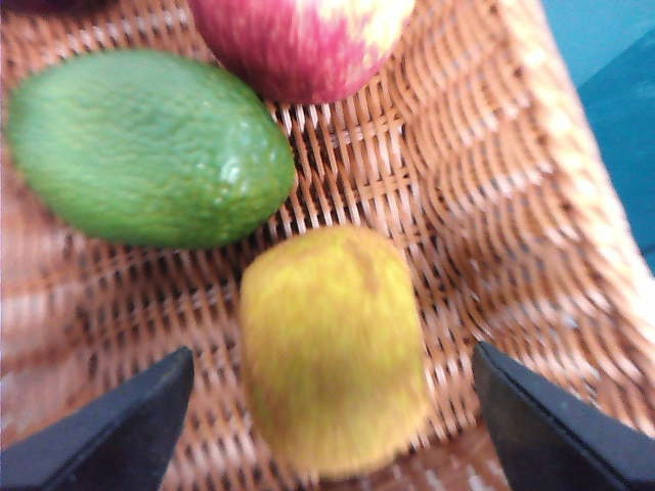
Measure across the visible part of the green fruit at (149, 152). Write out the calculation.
True size ≈ 5.5 cm
Edge pixels: (143, 246), (156, 52)
Size in the image = √((156 − 143)² + (246 − 52)²) = 194 px
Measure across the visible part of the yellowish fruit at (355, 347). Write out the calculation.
True size ≈ 5.3 cm
Edge pixels: (241, 372), (422, 333)
Size in the image = √((422 − 241)² + (372 − 333)²) = 185 px
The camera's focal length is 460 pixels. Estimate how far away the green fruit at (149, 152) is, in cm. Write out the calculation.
Depth = focal length × true size / size in the image = 460 × 5.5 / 194 = 13.0 cm
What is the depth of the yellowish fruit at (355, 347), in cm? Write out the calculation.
Depth = focal length × true size / size in the image = 460 × 5.3 / 185 = 13.2 cm
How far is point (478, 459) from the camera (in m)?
0.154
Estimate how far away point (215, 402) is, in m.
0.163
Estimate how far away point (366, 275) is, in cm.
12.9
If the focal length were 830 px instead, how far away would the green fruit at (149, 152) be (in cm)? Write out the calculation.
Depth = focal length × true size / size in the image = 830 × 5.5 / 194 = 23.5 cm
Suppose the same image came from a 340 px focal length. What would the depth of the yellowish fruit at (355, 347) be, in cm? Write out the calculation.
Depth = focal length × true size / size in the image = 340 × 5.3 / 185 = 9.7 cm
